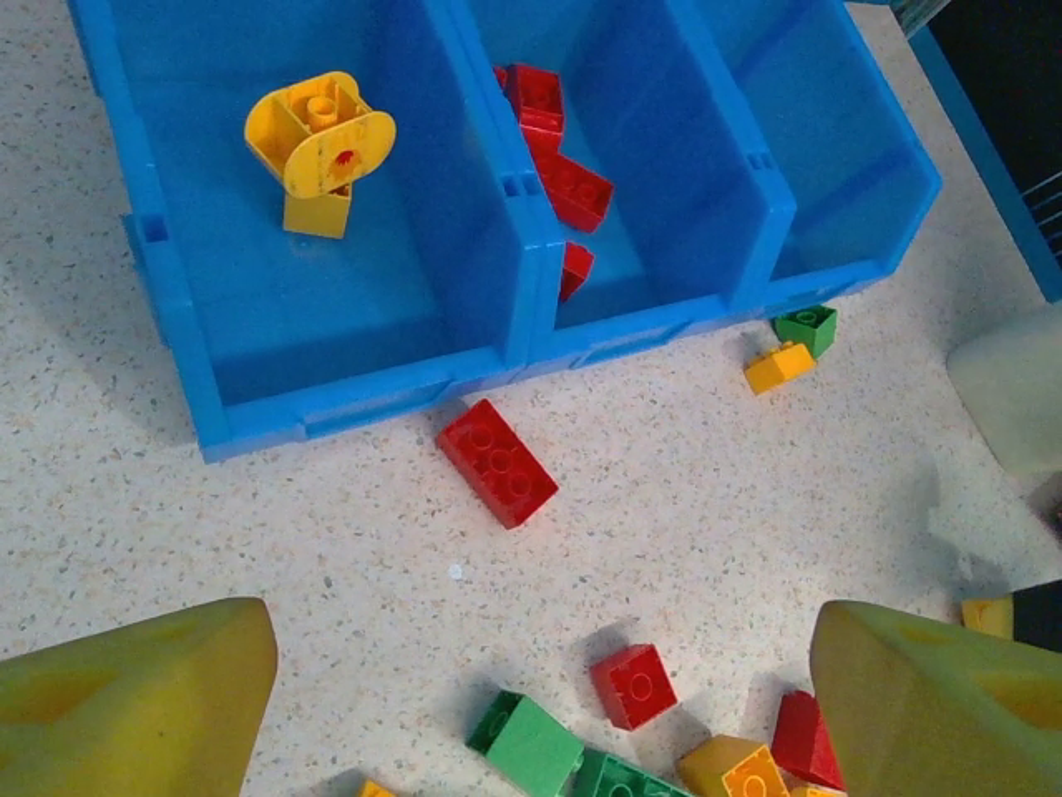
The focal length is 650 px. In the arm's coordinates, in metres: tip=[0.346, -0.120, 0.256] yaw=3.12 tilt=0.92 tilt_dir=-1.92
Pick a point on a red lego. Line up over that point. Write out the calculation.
Red lego: pixel (482, 444)
Going straight down, the gripper lands at: (339, 648)
Gap right in the picture ≈ 0.059 m
Gap up in the picture ≈ 0.102 m
Picture right, in the arm's axes = (cos(yaw), sin(yaw)) = (cos(3.12), sin(3.12)) = (-1.000, 0.022)
Picture up, in the arm's axes = (-sin(yaw), cos(yaw)) = (-0.022, -1.000)
Move = gap right × picture right + gap up × picture up = 0.059 × (-1.000, 0.022) + 0.102 × (-0.022, -1.000) = (-0.061, -0.101) m
New position = tip + move = (0.346, -0.120) + (-0.061, -0.101) = (0.285, -0.221) m
Length of the move = √((-0.061)² + (-0.101)²) = 0.118 m
Lined up to begin with (within 0.02 m)? 0.118 ≥ 0.02, so no
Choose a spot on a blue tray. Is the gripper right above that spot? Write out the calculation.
Blue tray: pixel (772, 195)
Going straight down, the gripper lands at: (339, 648)
Gap right in the picture ≈ 0.186 m
Gap up in the picture ≈ 0.232 m
Picture right, in the arm's axes = (cos(yaw), sin(yaw)) = (cos(3.12), sin(3.12)) = (-1.000, 0.022)
Picture up, in the arm's axes = (-sin(yaw), cos(yaw)) = (-0.022, -1.000)
Move = gap right × picture right + gap up × picture up = 0.186 × (-1.000, 0.022) + 0.232 × (-0.022, -1.000) = (-0.191, -0.228) m
New position = tip + move = (0.346, -0.120) + (-0.191, -0.228) = (0.155, -0.348) m
Length of the move = √((-0.191)² + (-0.228)²) = 0.297 m
Lined up (within 0.02 m)? 0.297 ≥ 0.02, so no
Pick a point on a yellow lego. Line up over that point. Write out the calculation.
Yellow lego: pixel (780, 366)
Going straight down, the gripper lands at: (339, 648)
Gap right in the picture ≈ 0.259 m
Gap up in the picture ≈ 0.180 m
Picture right, in the arm's axes = (cos(yaw), sin(yaw)) = (cos(3.12), sin(3.12)) = (-1.000, 0.022)
Picture up, in the arm's axes = (-sin(yaw), cos(yaw)) = (-0.022, -1.000)
Move = gap right × picture right + gap up × picture up = 0.259 × (-1.000, 0.022) + 0.180 × (-0.022, -1.000) = (-0.263, -0.174) m
New position = tip + move = (0.346, -0.120) + (-0.263, -0.174) = (0.083, -0.294) m
Length of the move = √((-0.263)² + (-0.174)²) = 0.315 m
Lined up to begin with (within 0.02 m)? 0.315 ≥ 0.02, so no
